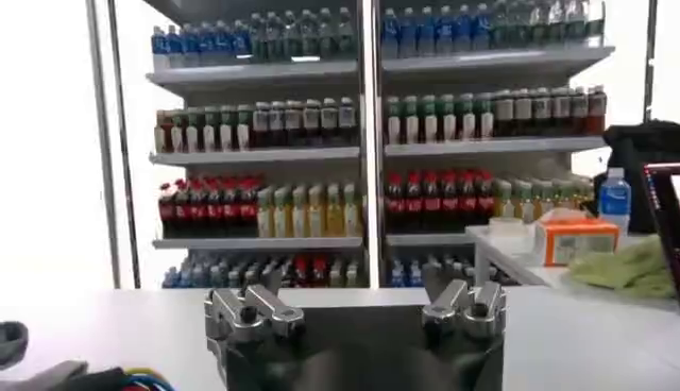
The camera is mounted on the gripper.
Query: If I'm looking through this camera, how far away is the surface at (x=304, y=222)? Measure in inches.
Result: 56.5 inches
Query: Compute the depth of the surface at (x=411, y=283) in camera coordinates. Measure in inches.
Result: 54.9 inches
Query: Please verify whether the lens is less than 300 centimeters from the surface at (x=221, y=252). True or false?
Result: True
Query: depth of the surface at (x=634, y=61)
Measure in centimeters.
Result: 177.2 centimeters
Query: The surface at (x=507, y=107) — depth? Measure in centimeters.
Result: 135.9 centimeters
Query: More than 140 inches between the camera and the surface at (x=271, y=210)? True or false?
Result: False
